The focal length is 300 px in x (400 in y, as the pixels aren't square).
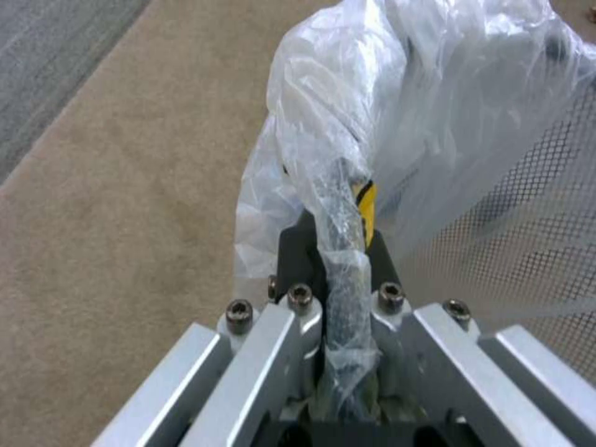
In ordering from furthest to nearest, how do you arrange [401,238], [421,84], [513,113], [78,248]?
[78,248], [401,238], [513,113], [421,84]

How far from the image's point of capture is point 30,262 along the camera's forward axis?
1.238ft

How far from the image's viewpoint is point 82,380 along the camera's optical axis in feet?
1.105

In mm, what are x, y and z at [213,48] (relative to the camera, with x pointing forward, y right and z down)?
(585, -168, -259)

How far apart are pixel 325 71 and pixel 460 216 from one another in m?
0.143

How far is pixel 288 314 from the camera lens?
0.084m

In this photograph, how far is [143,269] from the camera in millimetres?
397

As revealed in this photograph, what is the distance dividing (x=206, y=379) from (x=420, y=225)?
16.0cm

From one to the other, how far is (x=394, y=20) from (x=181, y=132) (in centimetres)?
44.4

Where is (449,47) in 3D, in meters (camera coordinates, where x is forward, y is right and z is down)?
(0.128, 0.065, -0.057)

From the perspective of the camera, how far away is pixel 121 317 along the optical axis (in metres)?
0.369

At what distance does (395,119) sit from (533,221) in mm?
127

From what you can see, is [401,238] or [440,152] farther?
[401,238]

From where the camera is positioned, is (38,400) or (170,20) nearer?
(38,400)

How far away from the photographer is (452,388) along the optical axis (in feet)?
0.232

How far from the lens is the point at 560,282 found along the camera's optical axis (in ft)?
0.630

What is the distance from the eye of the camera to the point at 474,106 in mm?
151

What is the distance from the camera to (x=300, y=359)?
9.0cm

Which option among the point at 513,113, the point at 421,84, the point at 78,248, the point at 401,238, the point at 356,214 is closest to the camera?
the point at 356,214

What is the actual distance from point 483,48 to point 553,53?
0.136ft

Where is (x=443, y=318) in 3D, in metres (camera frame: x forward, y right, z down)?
(0.081, 0.039, 0.019)

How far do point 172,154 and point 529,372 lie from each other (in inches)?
19.27
